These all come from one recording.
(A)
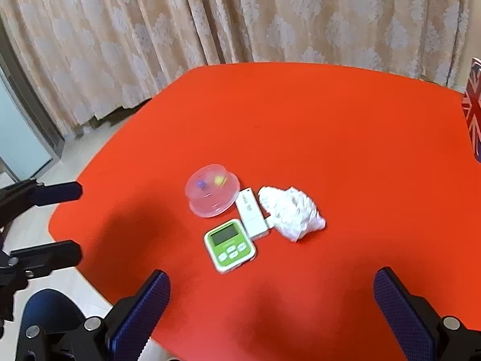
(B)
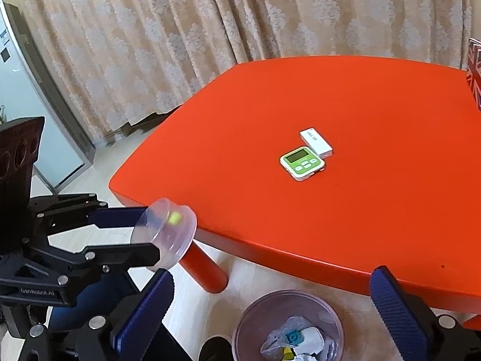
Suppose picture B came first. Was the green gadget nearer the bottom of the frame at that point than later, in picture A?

No.

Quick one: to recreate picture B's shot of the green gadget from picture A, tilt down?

Yes.

